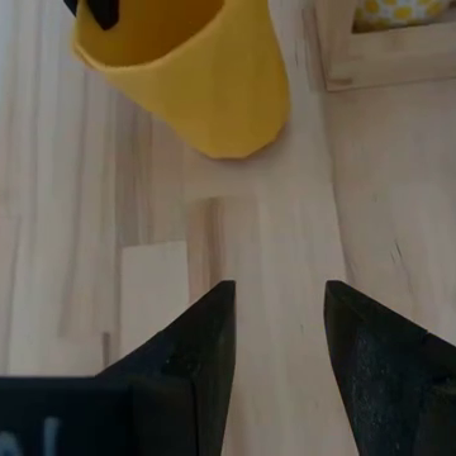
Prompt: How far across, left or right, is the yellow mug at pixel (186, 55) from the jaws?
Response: Just about 3.7 cm to the left.

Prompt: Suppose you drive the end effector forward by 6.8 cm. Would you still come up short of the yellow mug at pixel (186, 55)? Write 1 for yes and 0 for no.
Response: 1

